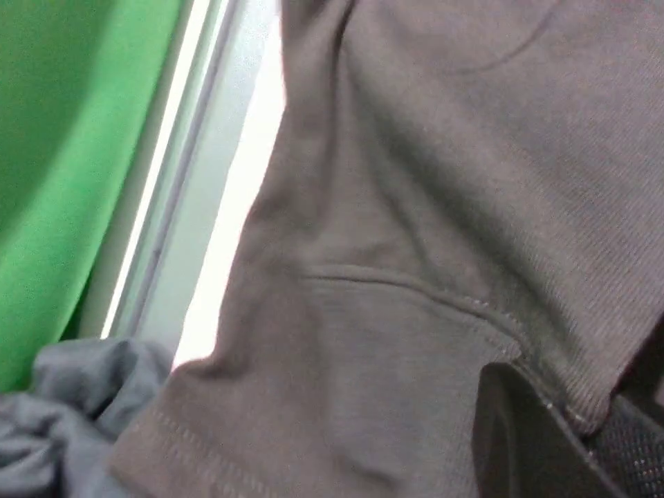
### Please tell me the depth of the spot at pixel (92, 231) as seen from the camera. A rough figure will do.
23 cm

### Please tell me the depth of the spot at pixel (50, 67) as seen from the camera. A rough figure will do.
19 cm

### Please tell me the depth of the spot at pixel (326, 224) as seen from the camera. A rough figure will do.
18 cm

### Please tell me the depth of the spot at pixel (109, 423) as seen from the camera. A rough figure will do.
20 cm

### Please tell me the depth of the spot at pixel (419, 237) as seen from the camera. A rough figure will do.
17 cm

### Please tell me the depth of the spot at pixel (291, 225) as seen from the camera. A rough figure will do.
19 cm

